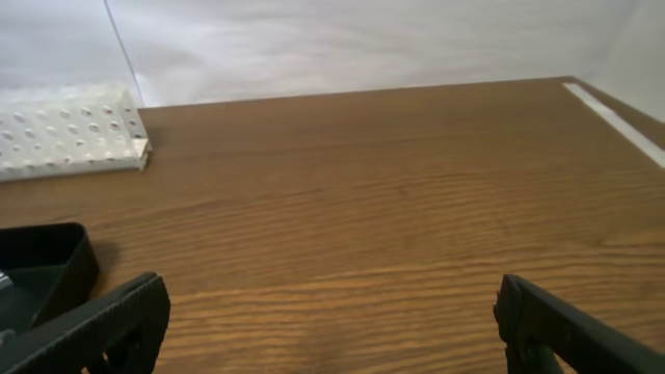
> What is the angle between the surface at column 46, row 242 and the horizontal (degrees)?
83
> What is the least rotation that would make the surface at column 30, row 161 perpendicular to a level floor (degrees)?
0
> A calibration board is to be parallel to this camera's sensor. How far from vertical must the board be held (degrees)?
38
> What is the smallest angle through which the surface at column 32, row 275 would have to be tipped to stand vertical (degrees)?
87
